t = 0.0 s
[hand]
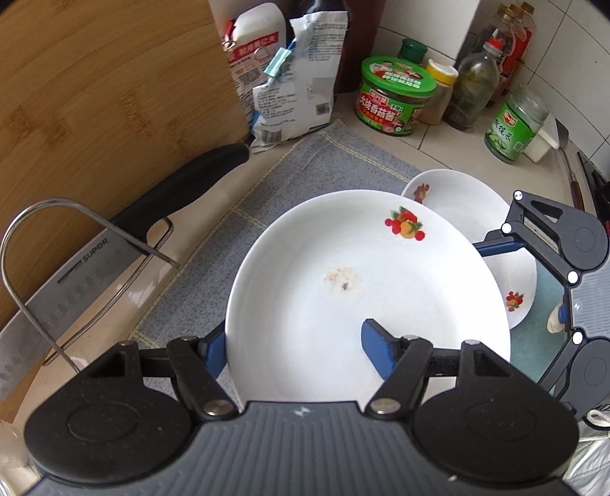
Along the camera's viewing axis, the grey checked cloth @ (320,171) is 0.299 m out.
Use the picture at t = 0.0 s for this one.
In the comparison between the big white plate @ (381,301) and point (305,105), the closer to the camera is the big white plate @ (381,301).
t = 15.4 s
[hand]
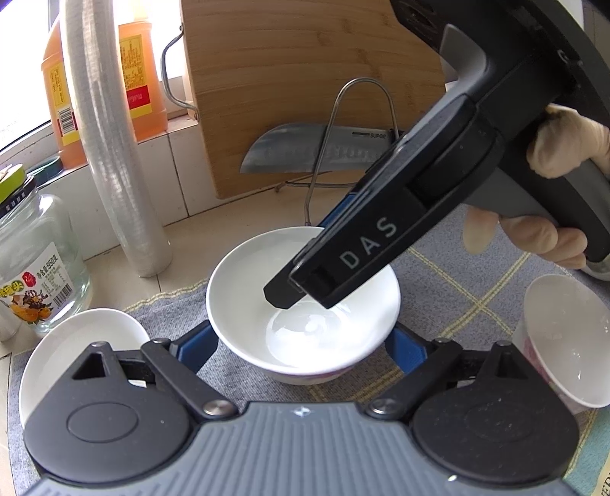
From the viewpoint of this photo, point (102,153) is 0.171 m away.
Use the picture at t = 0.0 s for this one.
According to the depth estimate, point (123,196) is 0.167 m from the camera.
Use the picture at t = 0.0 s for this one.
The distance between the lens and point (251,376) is 0.127 m.
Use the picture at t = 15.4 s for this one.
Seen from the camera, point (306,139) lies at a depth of 0.249 m.
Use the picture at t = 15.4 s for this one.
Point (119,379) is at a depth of 0.066 m.
